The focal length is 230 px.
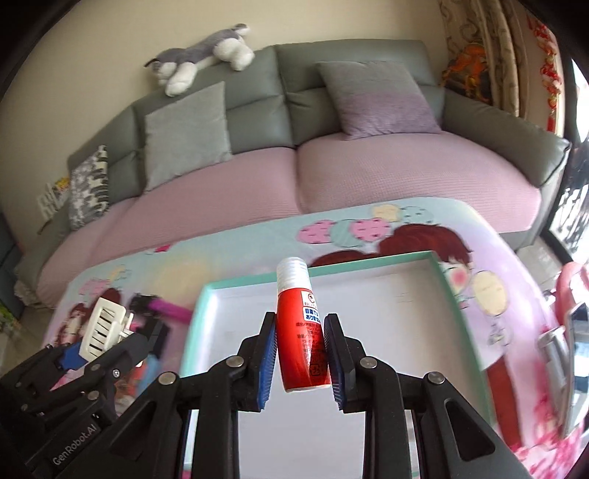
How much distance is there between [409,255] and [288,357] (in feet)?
0.698

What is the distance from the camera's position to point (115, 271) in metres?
0.412

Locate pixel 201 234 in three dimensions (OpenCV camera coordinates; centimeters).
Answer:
(-20.9, -5.6, 45.7)

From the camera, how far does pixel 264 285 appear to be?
11.03 inches

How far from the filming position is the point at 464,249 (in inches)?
10.33

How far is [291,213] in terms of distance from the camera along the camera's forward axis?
0.477 meters

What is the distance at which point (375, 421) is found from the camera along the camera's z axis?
48mm

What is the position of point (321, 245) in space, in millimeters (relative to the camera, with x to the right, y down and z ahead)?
(34, -22, 335)

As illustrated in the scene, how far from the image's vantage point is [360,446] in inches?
5.78

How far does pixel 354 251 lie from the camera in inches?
12.15

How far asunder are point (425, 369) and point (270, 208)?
1.373 ft

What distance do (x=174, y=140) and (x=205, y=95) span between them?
228 mm

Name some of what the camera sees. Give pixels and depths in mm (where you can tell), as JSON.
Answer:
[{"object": "clip", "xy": [103, 325]}, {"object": "white cap", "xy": [294, 274], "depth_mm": 126}]

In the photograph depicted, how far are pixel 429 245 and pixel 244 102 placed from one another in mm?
924

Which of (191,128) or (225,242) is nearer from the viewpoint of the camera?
(225,242)

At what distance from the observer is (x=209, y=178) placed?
25.81 inches

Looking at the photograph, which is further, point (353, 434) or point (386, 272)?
point (386, 272)

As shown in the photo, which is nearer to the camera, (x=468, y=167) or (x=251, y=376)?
(x=251, y=376)
